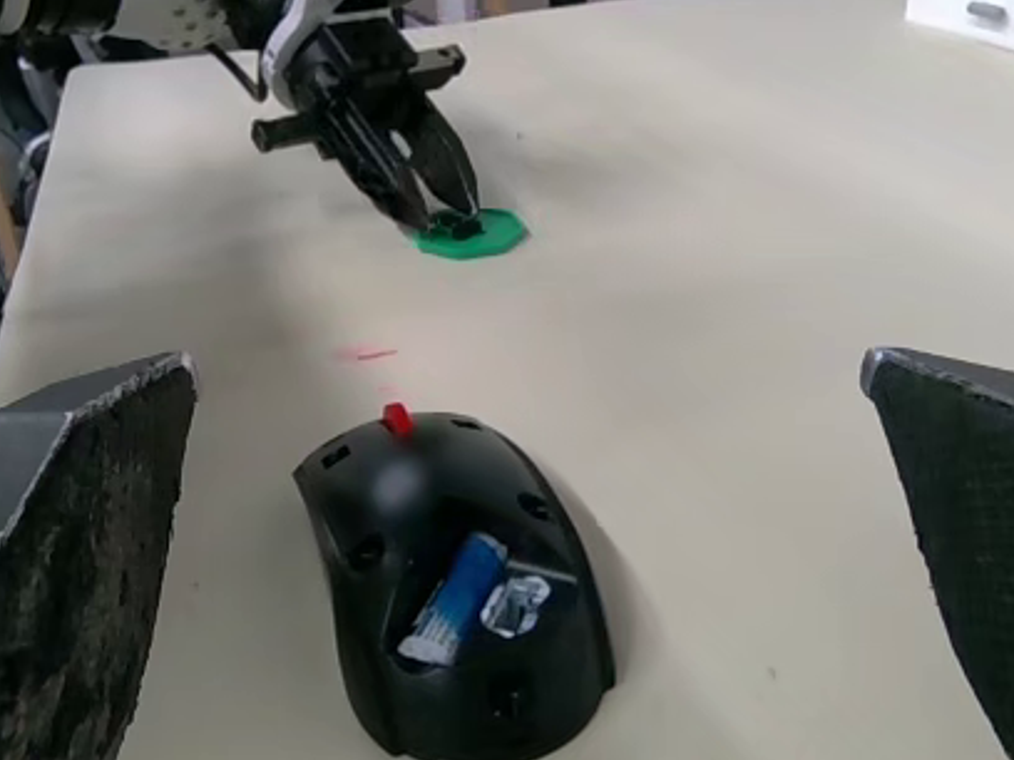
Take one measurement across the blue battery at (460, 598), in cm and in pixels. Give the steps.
Actual size ≈ 3.1 cm
Edge pixels: (421, 661), (496, 541)
Apparent size = sqrt((496 - 421)^2 + (661 - 541)^2) = 142 px
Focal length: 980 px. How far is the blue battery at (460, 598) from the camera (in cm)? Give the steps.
Depth = focal length * actual size / apparent size = 980 * 3.1 / 142 = 21.4 cm
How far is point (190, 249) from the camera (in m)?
0.431
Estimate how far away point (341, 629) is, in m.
0.213
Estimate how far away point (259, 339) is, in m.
0.363
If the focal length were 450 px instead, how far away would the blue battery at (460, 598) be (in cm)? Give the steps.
Depth = focal length * actual size / apparent size = 450 * 3.1 / 142 = 9.8 cm
